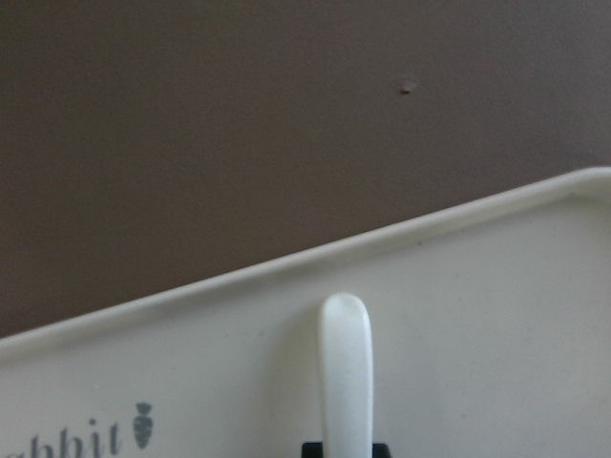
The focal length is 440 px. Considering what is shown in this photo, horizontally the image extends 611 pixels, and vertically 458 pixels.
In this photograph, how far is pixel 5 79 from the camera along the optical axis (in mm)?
151

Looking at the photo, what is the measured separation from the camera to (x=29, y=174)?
0.154m

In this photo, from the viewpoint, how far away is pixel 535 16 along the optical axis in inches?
5.73

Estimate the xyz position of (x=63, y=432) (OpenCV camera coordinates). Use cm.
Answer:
(-8.8, 7.4, 15.8)

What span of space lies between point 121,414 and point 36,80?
0.120 meters

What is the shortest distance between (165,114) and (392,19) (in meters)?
0.083

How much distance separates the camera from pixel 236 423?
0.157 metres

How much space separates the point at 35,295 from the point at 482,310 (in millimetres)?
157

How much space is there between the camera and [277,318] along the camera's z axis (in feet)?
0.503

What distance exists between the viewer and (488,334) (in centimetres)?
15.2

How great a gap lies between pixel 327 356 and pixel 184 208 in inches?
2.77

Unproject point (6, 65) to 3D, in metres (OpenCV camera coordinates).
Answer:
(-0.103, -0.056, 0.151)

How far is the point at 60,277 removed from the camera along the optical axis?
0.156 meters

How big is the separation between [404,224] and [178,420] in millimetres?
105

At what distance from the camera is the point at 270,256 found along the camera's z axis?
15.4 centimetres

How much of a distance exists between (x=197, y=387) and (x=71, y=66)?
119mm

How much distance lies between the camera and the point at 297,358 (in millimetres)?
154

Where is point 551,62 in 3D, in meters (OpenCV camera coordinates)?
(0.081, -0.055, 0.147)
